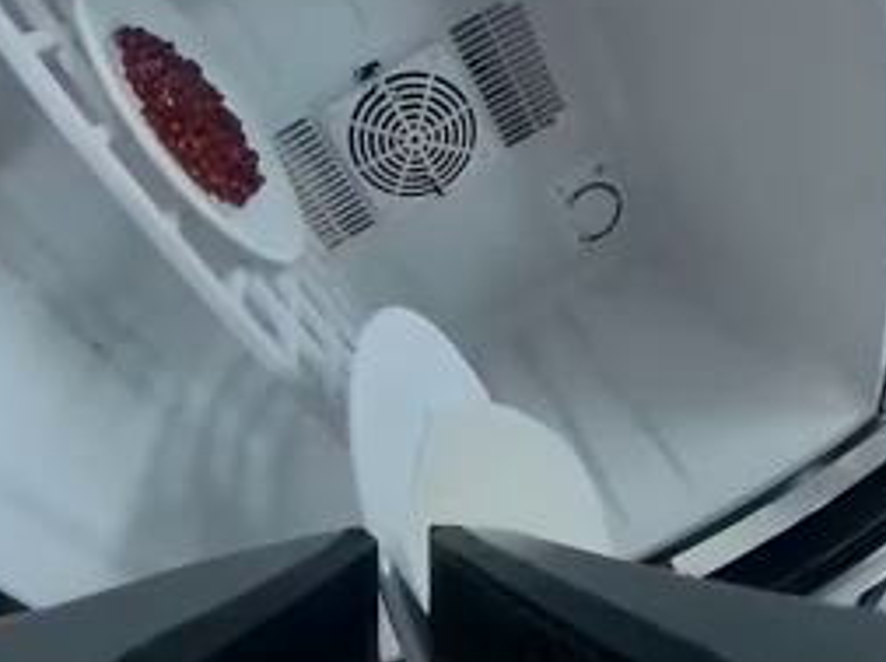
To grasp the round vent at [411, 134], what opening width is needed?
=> about 7.8 centimetres
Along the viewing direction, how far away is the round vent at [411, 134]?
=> about 32.0 centimetres
